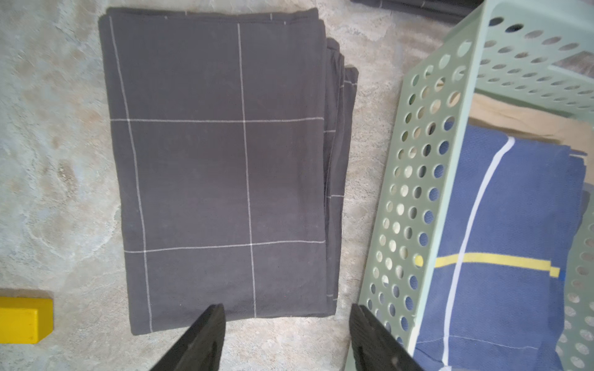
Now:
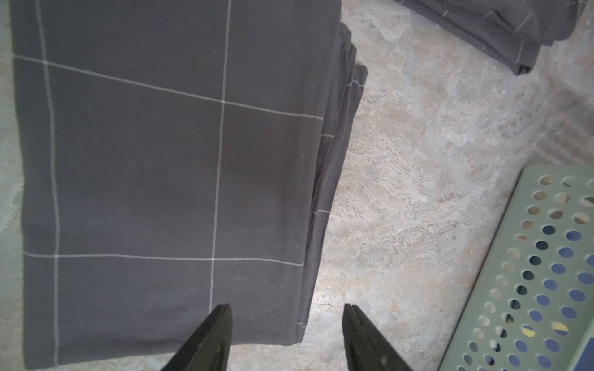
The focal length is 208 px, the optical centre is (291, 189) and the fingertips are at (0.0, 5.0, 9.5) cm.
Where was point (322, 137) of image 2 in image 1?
[326, 133]
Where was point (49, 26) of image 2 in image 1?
[129, 96]
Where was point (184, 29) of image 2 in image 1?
[211, 75]
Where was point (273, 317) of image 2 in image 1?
[306, 290]
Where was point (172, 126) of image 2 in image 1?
[210, 146]
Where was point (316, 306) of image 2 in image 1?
[344, 281]
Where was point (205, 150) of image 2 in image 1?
[236, 160]
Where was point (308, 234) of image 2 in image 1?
[325, 216]
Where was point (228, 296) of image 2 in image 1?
[266, 275]
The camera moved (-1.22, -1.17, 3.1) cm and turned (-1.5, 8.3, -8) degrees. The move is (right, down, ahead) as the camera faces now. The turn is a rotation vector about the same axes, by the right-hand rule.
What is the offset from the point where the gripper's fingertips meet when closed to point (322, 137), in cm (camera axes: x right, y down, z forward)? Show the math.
Match in image 1: (326, 133)
Lens distortion: small, but non-square pixels can throw off triangulation
Estimated depth ≈ 14.6 cm
Right of the camera ≈ 2.2 cm
Down from the camera ≈ -3.4 cm
From the fingertips = (right, down, depth) - fingertips = (2.2, -3.4, 14.6) - (0.0, 5.0, 9.5) = (2.2, -8.4, 5.1) cm
Between the fingers? no
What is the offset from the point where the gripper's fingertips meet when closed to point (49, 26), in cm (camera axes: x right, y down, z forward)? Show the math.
Match in image 1: (129, 96)
Lens distortion: small
With the camera's turn undone = (129, 96) rotated by (1.5, -8.3, 8) degrees = (89, 49)
Parallax in x = 89 - 49 = 40 px
Pixels from centre = 89 - 291 = -202 px
Depth = (focal length × move right - pixels from centre × move ahead) / parallax = (208 × (-1.22) - (-202) × 3.1) / 40 = (-253.76 - (-626.2)) / 40 = 372.44 / 40 = 9.3 cm
Right of the camera ≈ -10.9 cm
Down from the camera ≈ -6.9 cm
From the fingertips = (right, down, depth) - fingertips = (-10.9, -6.9, 9.3) - (0.0, 5.0, 9.5) = (-10.9, -11.9, -0.2) cm
Between the fingers? no
